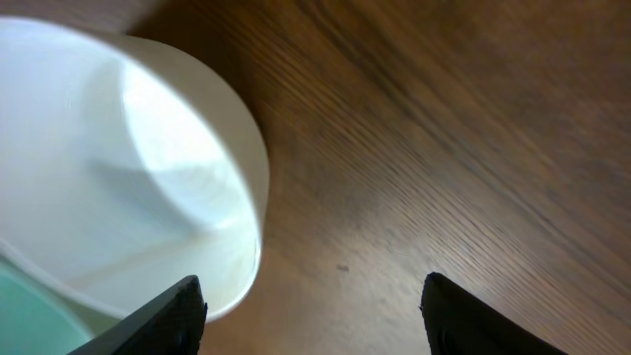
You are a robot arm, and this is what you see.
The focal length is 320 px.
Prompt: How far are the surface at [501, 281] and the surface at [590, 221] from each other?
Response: 4.5 centimetres

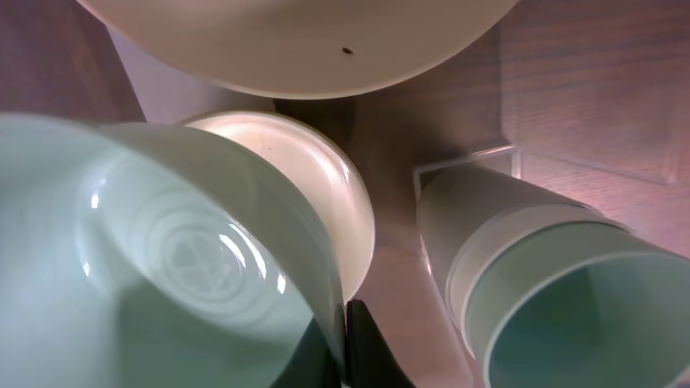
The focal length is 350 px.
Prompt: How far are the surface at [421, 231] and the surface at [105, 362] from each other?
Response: 17.2 centimetres

